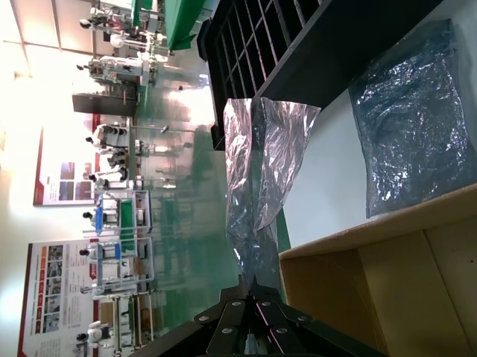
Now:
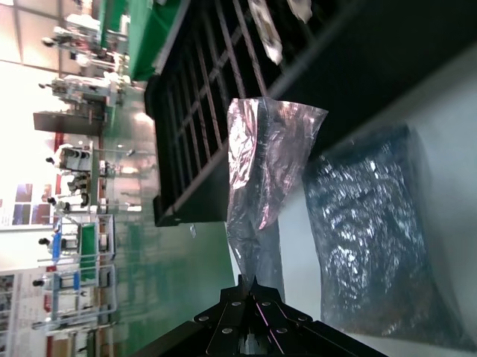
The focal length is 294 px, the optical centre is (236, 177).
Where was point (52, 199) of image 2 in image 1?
[93, 176]
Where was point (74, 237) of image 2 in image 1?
[113, 212]
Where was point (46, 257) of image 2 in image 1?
[90, 229]
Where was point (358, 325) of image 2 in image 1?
[401, 201]
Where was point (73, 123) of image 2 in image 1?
[109, 103]
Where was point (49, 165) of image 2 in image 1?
[89, 144]
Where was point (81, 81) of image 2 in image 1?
[116, 61]
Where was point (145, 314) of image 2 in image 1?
[181, 281]
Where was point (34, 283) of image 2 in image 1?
[81, 253]
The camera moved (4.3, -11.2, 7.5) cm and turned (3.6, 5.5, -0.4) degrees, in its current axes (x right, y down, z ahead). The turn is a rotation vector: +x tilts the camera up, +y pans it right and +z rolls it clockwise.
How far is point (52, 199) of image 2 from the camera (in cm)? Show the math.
Same point in image 1: (93, 176)
Lens distortion: small
Without the rotation = (93, 176) rotated by (-3.6, -5.5, 0.4) degrees = (56, 194)
Disparity in y = 194 − 199 = -5 px, too small to triangulate
Depth by eye ≈ 584.8 cm
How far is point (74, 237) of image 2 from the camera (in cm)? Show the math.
Same point in image 1: (113, 212)
Lens distortion: small
Without the rotation = (113, 212) rotated by (-3.6, -5.5, 0.4) degrees = (77, 232)
Disparity in y = 232 − 237 = -5 px, too small to triangulate
Depth by eye ≈ 574.1 cm
